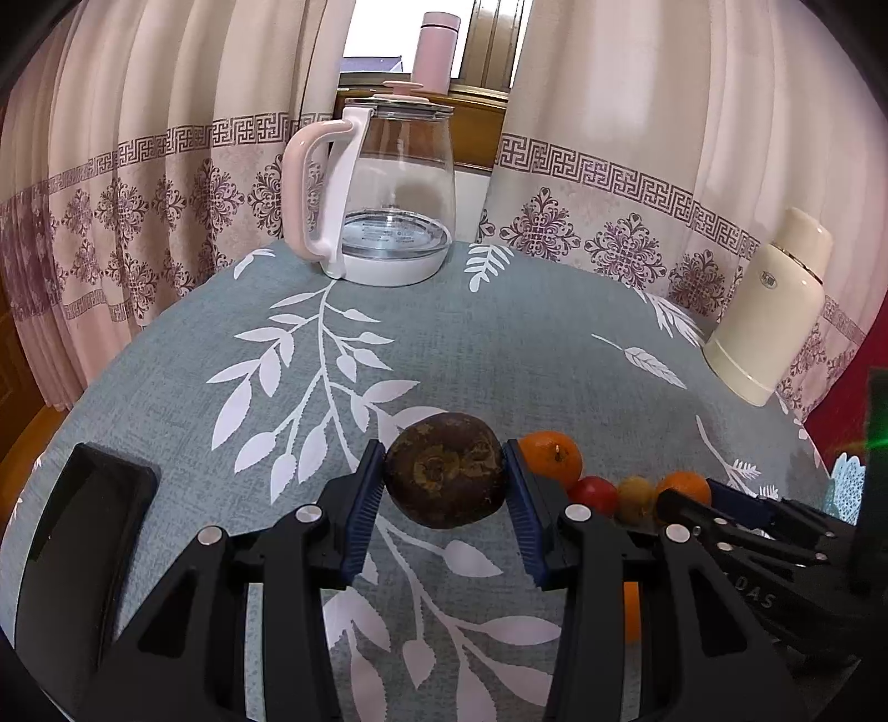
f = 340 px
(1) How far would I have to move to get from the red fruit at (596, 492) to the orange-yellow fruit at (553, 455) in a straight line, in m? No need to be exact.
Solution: That's roughly 0.03 m.
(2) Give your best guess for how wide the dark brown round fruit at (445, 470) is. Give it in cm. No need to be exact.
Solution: Around 4 cm across.
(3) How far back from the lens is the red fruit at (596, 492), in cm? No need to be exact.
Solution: Depth: 16 cm.
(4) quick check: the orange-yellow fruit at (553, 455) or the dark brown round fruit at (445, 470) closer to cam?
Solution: The dark brown round fruit.
